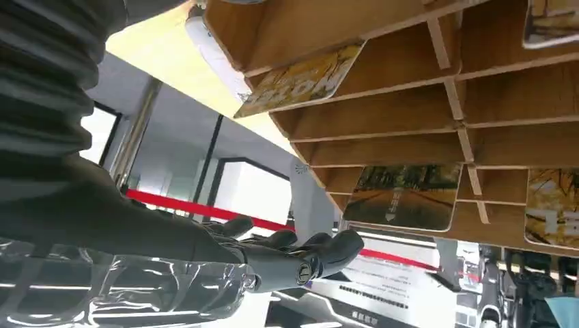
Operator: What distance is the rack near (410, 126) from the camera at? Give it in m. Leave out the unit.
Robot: 0.143
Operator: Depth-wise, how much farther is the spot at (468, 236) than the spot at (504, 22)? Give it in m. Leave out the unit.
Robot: 0.064
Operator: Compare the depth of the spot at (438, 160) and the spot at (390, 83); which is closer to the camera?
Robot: spot at (390, 83)
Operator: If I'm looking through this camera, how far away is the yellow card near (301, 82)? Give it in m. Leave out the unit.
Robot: 0.123
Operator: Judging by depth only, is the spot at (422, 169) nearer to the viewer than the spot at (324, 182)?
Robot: Yes
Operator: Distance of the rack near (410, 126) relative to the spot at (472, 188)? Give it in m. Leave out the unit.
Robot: 0.054
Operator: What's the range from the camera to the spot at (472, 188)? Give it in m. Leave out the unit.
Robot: 0.159
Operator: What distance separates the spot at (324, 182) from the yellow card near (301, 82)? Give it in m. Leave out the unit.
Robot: 0.108
